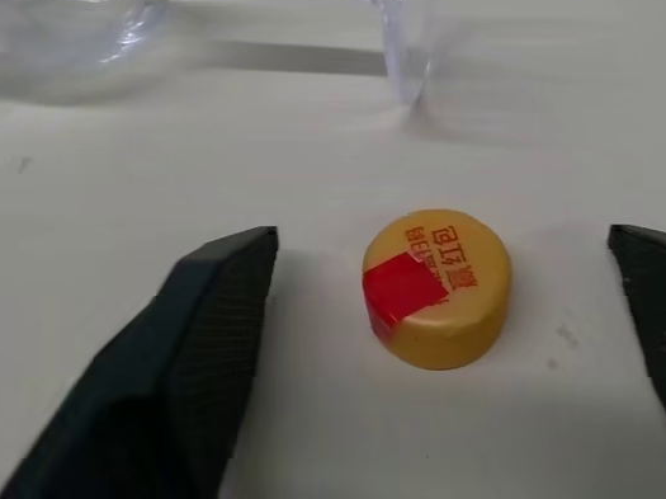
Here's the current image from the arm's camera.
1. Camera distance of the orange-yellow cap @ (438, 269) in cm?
Approximately 9.1 cm
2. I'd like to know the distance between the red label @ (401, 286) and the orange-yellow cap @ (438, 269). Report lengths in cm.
Approximately 0.7 cm
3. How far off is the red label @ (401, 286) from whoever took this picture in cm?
Approximately 8.9 cm
